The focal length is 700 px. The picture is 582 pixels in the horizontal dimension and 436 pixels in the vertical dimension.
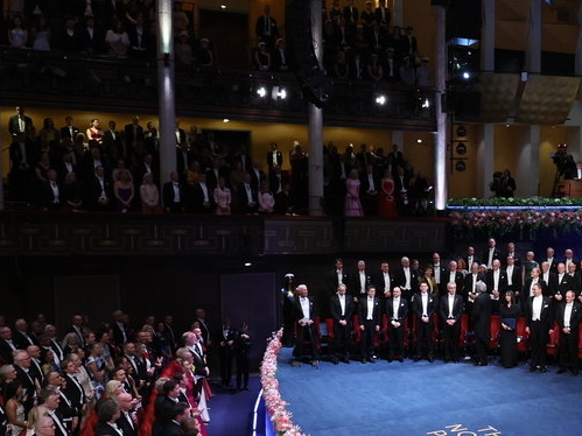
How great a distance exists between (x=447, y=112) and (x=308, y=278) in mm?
6310

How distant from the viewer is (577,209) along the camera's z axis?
1439 cm

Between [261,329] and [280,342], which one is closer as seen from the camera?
[280,342]

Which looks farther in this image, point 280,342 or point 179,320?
point 179,320

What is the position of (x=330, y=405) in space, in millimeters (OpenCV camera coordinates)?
(628, 2693, 9978)

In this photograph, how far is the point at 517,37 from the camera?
2086cm

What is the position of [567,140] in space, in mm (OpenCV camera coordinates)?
(8946, -2497, 21384)

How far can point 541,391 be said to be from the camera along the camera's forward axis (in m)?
10.1

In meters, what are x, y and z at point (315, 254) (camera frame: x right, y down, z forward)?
(0.66, 0.84, 15.78)

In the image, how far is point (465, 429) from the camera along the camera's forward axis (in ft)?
27.8

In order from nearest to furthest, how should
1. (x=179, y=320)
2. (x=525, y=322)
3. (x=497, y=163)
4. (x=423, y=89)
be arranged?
1. (x=525, y=322)
2. (x=179, y=320)
3. (x=423, y=89)
4. (x=497, y=163)

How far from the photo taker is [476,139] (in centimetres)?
2198

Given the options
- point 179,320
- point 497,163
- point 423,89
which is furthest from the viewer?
point 497,163

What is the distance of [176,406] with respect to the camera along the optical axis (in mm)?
6970

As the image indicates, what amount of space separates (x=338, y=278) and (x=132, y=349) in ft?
15.7

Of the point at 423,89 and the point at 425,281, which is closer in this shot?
the point at 425,281

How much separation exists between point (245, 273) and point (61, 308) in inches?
146

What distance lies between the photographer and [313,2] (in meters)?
15.6

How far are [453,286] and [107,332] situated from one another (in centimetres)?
606

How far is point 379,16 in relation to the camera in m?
19.5

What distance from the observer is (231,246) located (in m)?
15.1

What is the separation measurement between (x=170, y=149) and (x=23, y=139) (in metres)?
2.86

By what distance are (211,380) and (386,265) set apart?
3.94 meters
